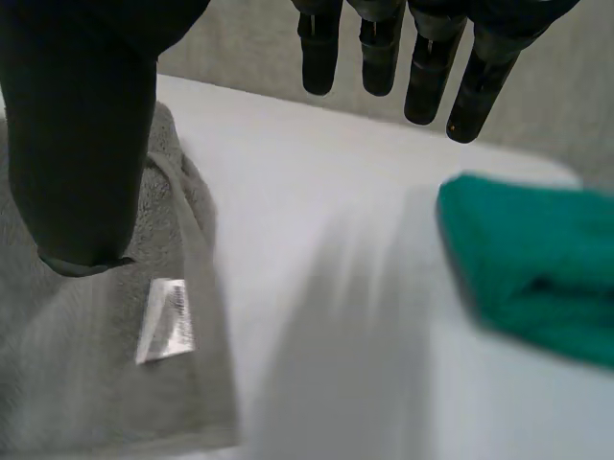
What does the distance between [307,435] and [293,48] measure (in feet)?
1.93

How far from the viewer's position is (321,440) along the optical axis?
0.19 metres

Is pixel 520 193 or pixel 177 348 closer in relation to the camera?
pixel 177 348

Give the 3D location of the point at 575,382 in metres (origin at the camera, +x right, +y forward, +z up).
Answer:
(0.176, 0.242, -0.101)

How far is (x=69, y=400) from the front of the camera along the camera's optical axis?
19.0cm

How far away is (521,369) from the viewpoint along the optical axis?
246mm

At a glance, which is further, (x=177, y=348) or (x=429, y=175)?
(x=429, y=175)

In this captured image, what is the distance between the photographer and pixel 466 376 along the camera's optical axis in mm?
236

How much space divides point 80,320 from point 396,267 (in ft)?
0.76

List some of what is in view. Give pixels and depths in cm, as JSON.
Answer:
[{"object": "folded green cloth", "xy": [536, 278], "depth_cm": 22.6}]

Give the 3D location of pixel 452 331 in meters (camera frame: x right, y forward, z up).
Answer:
(0.105, 0.266, -0.074)

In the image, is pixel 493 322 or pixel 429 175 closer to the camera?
pixel 493 322

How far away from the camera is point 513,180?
0.51 metres

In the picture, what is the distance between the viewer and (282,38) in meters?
0.62

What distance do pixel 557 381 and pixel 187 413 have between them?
229mm

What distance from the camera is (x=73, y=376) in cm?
20.0

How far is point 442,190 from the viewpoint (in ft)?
1.26

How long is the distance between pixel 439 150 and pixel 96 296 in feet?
1.63
